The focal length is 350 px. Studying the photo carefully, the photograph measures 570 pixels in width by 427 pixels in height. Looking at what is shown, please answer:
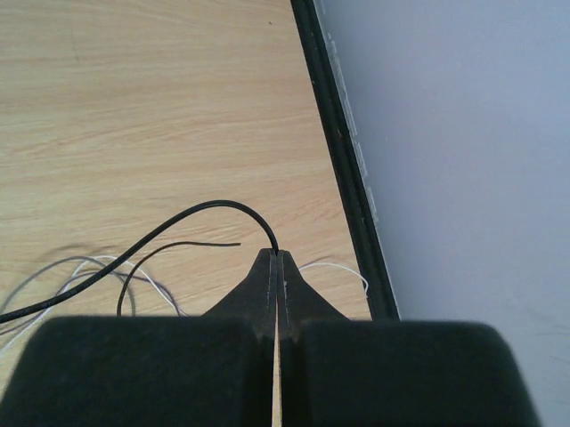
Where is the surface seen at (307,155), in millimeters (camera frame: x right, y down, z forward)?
(26, -76, 440)

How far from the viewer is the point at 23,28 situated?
0.34 meters

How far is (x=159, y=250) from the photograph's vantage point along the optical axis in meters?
0.36

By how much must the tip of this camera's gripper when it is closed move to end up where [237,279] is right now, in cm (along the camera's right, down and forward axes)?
(-4.9, 5.3, 23.7)

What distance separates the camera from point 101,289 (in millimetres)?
336

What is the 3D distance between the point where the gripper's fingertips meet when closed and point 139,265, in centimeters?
25.0

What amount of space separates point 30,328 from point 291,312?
1.104 ft

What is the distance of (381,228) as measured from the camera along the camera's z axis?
1.678 ft

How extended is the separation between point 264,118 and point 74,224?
0.778 feet

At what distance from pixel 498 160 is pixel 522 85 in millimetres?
68

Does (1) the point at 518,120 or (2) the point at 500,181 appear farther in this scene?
(2) the point at 500,181

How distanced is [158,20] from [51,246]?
273 millimetres

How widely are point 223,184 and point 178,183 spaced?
1.91 inches

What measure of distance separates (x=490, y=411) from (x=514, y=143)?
13.75 inches

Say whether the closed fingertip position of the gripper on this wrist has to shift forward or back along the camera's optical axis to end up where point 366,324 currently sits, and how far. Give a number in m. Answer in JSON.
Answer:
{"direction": "back", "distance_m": 0.115}

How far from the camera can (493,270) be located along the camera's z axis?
35.8 centimetres

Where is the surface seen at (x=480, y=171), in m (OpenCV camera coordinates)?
(0.194, -0.045, 0.348)

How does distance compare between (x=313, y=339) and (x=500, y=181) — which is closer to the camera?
(x=313, y=339)

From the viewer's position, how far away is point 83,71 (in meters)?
0.36

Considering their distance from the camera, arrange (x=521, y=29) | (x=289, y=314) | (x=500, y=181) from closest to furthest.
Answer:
(x=289, y=314) < (x=521, y=29) < (x=500, y=181)

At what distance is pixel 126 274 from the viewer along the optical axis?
1.135ft

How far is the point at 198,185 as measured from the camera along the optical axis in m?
0.39

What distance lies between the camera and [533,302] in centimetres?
32.6

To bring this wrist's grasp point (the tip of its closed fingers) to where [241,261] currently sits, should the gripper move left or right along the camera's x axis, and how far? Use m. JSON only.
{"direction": "left", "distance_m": 0.045}

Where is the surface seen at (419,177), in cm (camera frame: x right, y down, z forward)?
(16.0, -4.7, 42.5)

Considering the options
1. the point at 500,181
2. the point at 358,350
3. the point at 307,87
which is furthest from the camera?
the point at 307,87
